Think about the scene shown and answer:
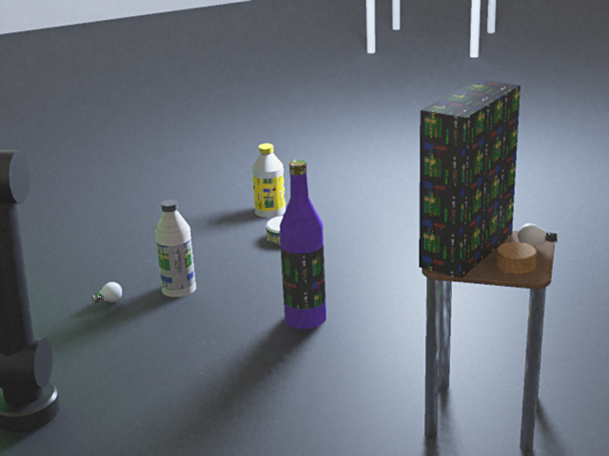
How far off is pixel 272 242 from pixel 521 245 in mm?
805

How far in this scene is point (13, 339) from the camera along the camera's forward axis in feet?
4.51

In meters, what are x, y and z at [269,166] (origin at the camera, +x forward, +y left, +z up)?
(2.061, 0.077, 0.136)

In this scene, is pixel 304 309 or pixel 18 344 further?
pixel 304 309

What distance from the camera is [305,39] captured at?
3.66 meters

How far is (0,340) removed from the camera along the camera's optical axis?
137.6cm

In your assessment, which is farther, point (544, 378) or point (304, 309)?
point (304, 309)

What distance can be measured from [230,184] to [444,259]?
3.740ft

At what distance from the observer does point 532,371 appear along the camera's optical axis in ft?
4.14

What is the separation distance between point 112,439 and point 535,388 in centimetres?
61.9

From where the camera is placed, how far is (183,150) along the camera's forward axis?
2.54m

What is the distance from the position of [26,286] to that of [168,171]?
3.434 ft

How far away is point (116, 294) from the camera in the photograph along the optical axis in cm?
175.5

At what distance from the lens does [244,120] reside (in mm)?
2759

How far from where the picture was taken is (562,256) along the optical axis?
1.86 meters

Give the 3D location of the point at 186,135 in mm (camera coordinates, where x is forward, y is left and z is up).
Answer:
(2655, 338, 265)

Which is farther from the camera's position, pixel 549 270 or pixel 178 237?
pixel 178 237

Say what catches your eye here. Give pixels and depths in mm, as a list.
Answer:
- bottle (302, 255): 1591 mm
- cylinder (516, 257): 1218 mm
